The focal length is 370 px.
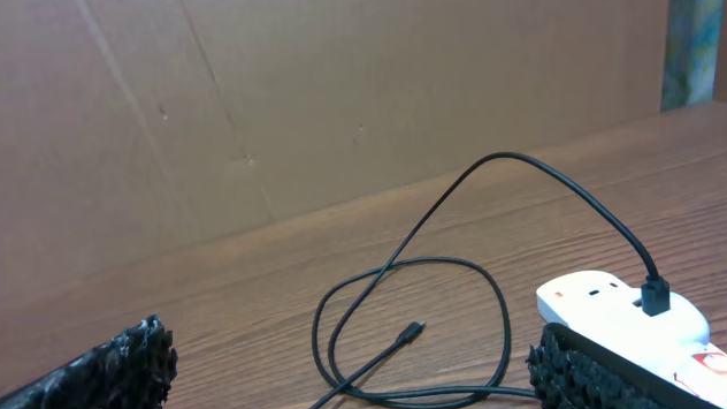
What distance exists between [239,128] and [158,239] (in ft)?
0.85

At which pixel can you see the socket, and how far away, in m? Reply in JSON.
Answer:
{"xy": [621, 309], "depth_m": 0.236}

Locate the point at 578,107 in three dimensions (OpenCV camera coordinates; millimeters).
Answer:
(349, -157, 607)

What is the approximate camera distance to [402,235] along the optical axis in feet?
1.63

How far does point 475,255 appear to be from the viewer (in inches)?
16.47

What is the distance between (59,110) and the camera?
572 millimetres

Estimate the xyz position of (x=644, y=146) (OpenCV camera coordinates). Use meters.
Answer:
(0.395, -0.081, 0.523)

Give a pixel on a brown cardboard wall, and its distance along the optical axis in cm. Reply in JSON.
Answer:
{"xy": [338, 101], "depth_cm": 58.7}

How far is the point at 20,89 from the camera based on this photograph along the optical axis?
557 millimetres

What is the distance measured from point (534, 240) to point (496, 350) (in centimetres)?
15.8

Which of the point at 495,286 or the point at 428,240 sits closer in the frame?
the point at 495,286

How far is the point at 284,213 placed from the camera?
0.66 m

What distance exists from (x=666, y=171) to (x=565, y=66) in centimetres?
22.1

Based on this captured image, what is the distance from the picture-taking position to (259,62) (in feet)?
1.83

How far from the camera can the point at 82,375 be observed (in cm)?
6.5

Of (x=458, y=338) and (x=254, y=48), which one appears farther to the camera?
(x=254, y=48)

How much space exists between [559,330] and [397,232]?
16.63 inches

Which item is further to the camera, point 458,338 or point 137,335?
point 458,338

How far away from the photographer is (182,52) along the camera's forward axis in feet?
1.80
